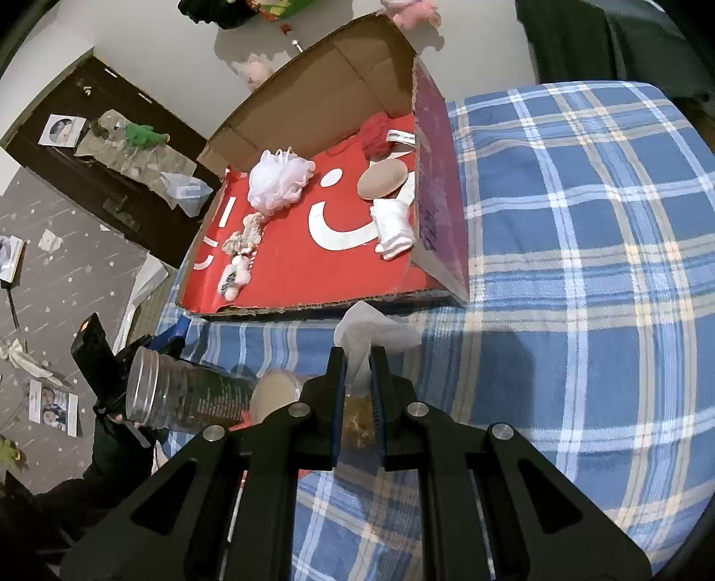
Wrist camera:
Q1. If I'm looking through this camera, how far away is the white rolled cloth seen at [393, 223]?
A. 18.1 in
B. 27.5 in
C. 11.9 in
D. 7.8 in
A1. D. 7.8 in

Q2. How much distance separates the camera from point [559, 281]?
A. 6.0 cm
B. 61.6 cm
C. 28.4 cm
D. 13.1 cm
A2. D. 13.1 cm

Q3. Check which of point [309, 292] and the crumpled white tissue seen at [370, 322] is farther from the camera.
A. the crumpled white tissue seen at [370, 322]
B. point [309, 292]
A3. B. point [309, 292]

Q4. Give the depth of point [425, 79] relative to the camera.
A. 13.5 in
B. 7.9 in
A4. B. 7.9 in

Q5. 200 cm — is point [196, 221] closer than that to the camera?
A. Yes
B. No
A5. A. Yes

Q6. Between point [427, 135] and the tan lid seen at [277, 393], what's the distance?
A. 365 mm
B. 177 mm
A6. B. 177 mm

